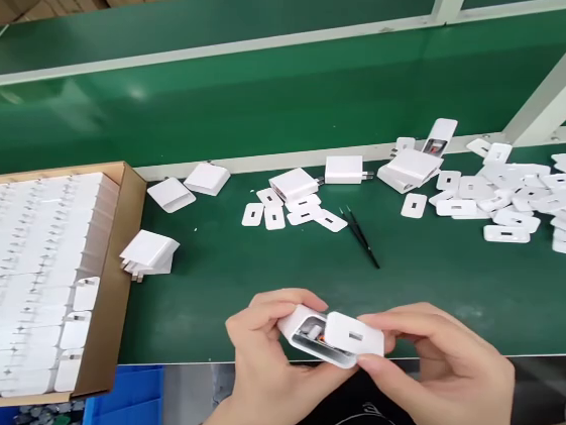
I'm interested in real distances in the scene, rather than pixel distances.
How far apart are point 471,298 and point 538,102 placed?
327mm

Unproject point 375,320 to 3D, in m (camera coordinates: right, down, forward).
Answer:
(0.059, 0.091, 0.198)

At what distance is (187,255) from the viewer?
1.431 feet

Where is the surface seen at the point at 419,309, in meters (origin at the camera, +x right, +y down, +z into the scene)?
(0.089, 0.084, 0.205)

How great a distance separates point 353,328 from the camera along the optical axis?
0.194 metres

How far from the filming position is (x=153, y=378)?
949 millimetres

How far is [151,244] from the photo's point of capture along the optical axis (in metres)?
0.389

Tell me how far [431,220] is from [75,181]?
1.659ft

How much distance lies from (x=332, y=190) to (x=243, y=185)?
0.136 m

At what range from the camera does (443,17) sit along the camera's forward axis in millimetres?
688

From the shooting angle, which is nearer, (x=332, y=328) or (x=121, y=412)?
(x=332, y=328)

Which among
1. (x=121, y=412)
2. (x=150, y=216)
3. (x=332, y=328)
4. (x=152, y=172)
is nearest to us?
(x=332, y=328)

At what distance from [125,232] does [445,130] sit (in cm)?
46.9

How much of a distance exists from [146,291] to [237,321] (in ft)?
0.869

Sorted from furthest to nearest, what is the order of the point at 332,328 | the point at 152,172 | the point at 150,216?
1. the point at 152,172
2. the point at 150,216
3. the point at 332,328

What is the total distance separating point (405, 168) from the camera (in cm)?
41.4

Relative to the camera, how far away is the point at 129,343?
14.50 inches

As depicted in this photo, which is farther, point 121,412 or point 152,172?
point 121,412

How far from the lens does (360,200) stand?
0.457 meters

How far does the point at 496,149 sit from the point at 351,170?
0.691 feet

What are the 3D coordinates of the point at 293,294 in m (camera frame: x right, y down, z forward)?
(0.007, 0.080, 0.228)

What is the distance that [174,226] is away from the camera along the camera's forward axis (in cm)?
47.0
